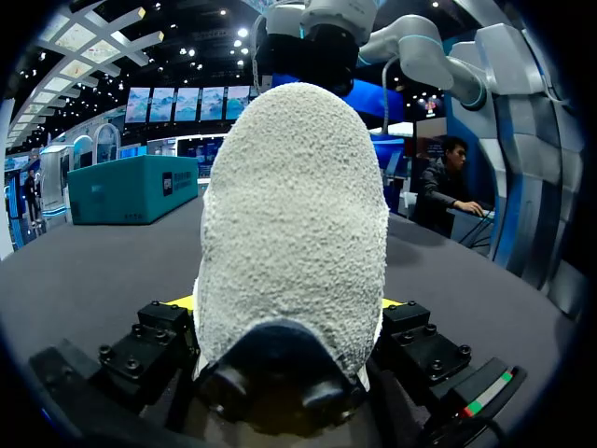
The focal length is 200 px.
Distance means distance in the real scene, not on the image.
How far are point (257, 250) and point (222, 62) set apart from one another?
19.608 feet

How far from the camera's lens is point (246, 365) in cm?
4.1

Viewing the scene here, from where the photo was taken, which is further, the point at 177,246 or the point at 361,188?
the point at 177,246

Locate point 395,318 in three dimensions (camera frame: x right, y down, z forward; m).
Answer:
(0.040, 0.037, 0.062)

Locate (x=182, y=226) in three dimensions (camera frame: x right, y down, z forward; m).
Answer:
(-0.207, 0.005, 0.332)

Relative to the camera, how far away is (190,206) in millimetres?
487

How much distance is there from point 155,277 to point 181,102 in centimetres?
578.9

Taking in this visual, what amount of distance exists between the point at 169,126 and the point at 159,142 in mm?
517

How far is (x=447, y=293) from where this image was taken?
150 mm

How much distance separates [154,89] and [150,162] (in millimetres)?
6032

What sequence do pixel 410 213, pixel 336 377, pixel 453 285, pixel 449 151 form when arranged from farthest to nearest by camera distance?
pixel 410 213
pixel 449 151
pixel 453 285
pixel 336 377

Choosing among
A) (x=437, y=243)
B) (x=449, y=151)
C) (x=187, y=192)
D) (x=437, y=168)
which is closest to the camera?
(x=437, y=243)

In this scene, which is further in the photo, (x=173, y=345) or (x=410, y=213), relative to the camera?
(x=410, y=213)

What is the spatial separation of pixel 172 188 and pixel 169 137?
17.382 feet

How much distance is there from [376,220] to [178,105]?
5.913m

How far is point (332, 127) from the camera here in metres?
0.055

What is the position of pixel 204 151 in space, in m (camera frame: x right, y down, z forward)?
(-2.291, -1.877, 4.575)

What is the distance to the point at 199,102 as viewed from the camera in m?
4.105

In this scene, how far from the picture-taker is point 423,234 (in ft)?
1.124

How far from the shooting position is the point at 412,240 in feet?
1.006

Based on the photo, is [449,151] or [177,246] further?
[449,151]

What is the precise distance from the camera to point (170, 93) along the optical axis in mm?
3767

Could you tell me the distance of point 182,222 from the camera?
13.92 inches
